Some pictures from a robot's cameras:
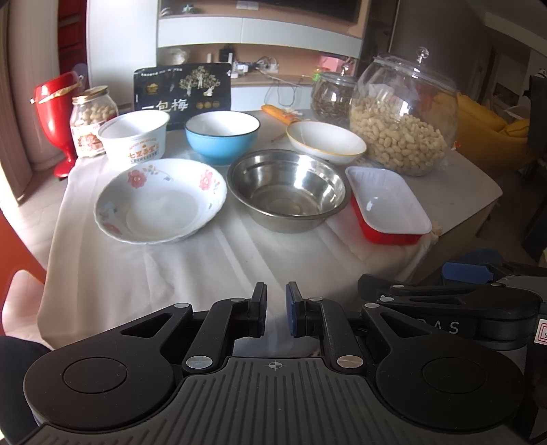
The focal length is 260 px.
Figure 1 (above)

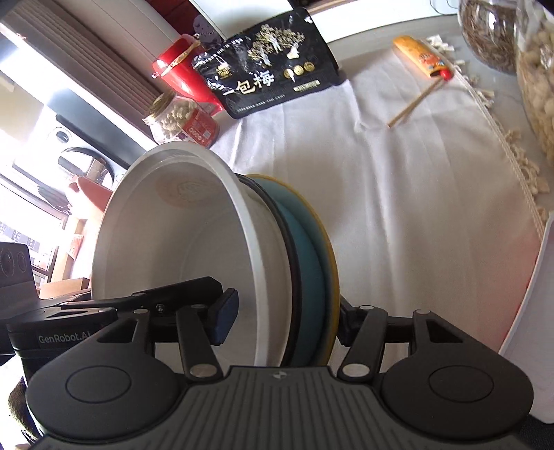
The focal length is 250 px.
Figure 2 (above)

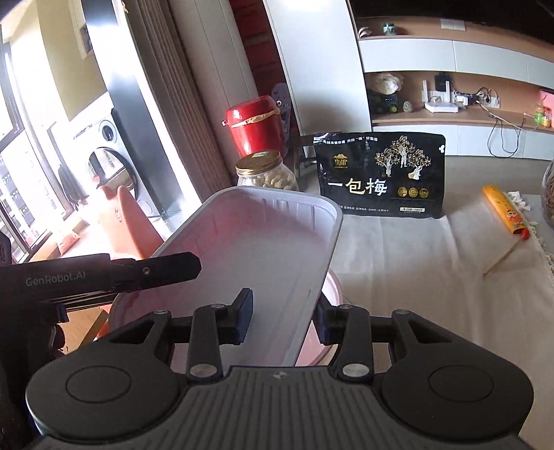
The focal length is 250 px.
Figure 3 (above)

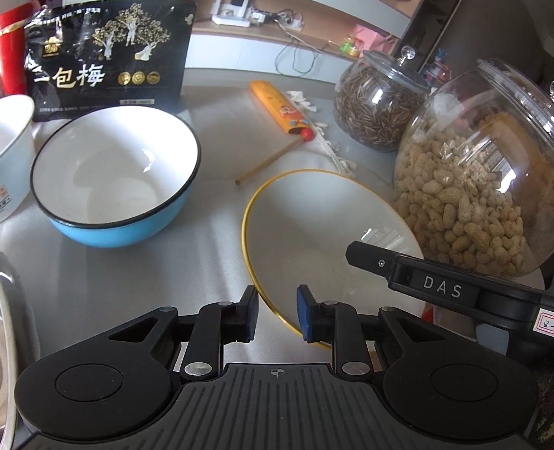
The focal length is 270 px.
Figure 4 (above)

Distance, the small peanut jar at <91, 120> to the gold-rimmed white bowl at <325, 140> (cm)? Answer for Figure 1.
50.8 centimetres
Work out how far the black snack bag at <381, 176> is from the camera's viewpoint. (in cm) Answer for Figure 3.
43.4 centimetres
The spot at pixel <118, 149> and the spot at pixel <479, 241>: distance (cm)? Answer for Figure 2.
184.7 centimetres
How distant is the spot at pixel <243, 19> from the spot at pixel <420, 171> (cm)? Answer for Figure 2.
147.4 centimetres
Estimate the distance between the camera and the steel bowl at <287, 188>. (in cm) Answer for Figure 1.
41.9 centimetres
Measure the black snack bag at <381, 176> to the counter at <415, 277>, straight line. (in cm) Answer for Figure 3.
19.0 centimetres
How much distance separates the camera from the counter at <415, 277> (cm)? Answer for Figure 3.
34.9 centimetres
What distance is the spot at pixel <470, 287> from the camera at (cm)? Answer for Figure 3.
29.8 centimetres
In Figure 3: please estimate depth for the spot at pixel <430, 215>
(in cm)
42.3 centimetres
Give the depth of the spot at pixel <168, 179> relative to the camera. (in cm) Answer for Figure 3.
147.7 centimetres
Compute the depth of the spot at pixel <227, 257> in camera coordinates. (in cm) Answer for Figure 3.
18.6 centimetres
